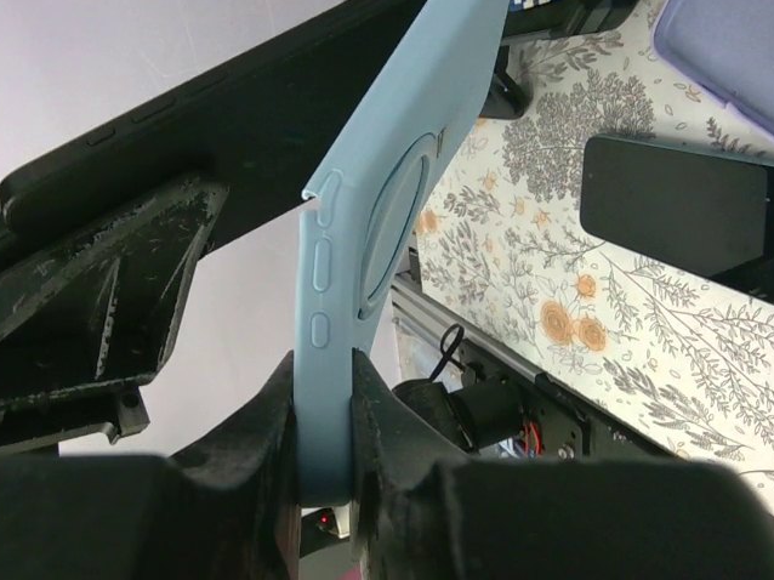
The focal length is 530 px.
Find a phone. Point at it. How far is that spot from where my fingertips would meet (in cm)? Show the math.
Where the fingertips would meet: at (326, 359), depth ≈ 14.9 cm
Phone: at (722, 215), depth ≈ 27.9 cm
Ahead = object depth - fingertip depth = 27.9 - 14.9 = 13.0 cm
Right of the fingertips ≈ 21.2 cm
Down from the fingertips ≈ -6.1 cm
Distance = √(ahead² + right² + down²) = √(13.0² + 21.2² + (-6.1)²) = 25.6 cm
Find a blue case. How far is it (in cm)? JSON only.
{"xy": [411, 121], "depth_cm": 12.7}
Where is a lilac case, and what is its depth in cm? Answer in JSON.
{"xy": [750, 45], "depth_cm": 24.8}
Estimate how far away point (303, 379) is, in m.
0.106
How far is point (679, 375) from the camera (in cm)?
34.1
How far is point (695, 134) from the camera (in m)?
0.289
